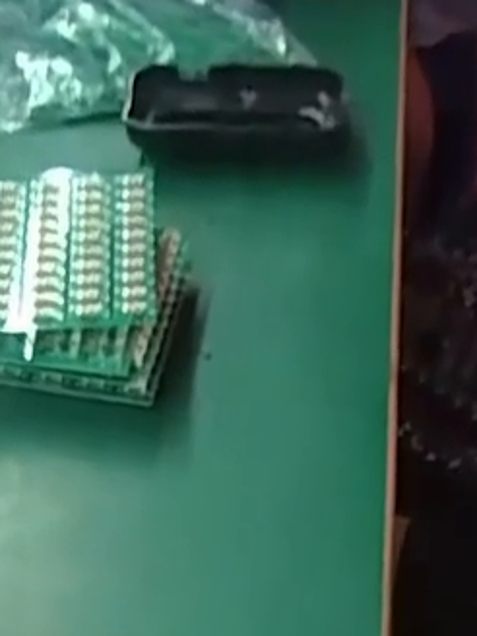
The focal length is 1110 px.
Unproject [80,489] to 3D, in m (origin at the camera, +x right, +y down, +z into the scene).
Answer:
(-0.063, 0.068, 0.438)

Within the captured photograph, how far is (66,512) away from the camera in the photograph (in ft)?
1.414

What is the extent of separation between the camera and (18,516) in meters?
0.432

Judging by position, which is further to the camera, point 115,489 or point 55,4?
point 55,4

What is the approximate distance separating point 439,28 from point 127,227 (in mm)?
777

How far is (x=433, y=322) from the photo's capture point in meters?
0.905

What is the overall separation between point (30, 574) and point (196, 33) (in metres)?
0.316

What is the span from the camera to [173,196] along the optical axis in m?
0.547

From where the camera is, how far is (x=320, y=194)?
56.1cm

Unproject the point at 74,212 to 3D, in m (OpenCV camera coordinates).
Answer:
(-0.068, -0.044, 0.471)

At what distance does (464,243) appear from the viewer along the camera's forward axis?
39.98 inches

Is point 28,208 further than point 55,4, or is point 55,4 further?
point 55,4

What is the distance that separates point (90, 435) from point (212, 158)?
0.172 meters

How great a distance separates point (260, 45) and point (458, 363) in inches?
15.45

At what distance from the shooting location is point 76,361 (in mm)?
444

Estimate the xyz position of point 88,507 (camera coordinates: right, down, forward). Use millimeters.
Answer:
(-59, 74, 432)

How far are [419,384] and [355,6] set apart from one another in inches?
13.49

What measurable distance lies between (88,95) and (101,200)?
5.36 inches

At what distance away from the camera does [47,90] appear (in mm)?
590

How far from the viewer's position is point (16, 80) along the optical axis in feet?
1.961
